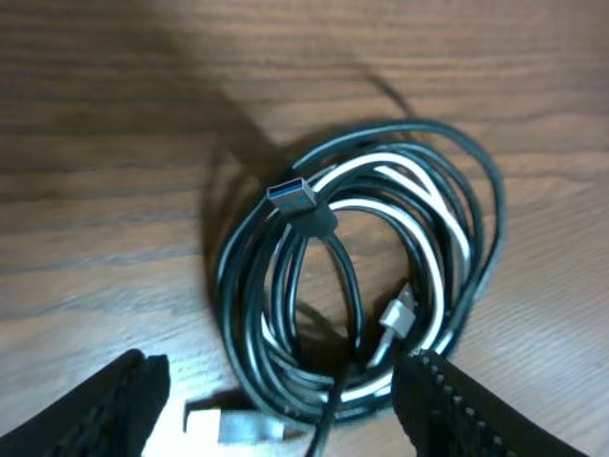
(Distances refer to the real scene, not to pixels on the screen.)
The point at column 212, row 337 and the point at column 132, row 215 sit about six centimetres from each other.
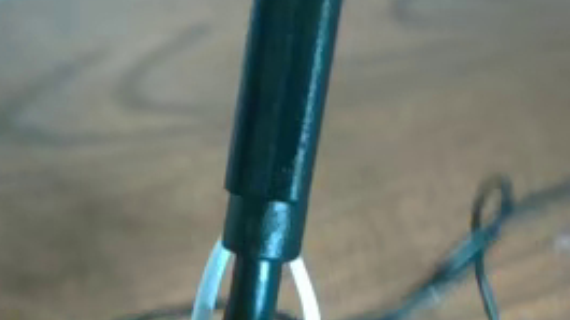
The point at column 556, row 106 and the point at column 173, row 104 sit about thirty-one centimetres from each other.
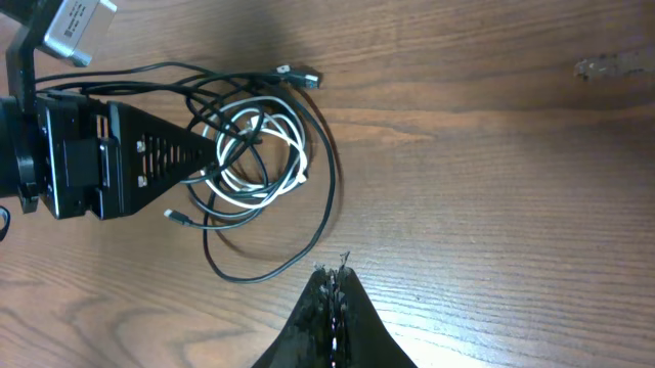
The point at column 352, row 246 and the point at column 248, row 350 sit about fifteen centimetres from each other.
